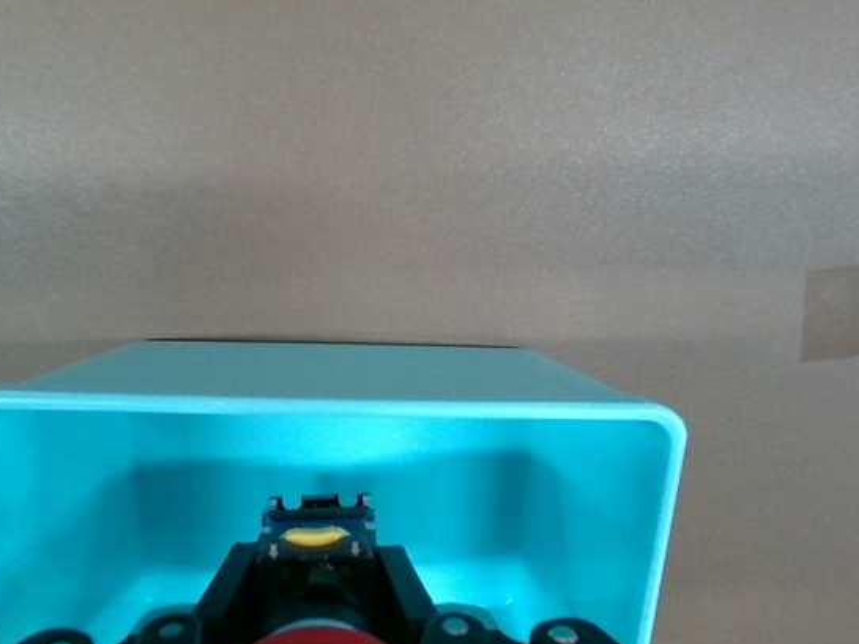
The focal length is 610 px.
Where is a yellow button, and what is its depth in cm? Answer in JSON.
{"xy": [303, 536], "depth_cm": 14.2}
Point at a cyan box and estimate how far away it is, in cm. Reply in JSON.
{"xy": [114, 473], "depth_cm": 18.2}
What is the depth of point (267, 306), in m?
0.18
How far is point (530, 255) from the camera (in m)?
0.18
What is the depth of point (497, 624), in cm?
20.5
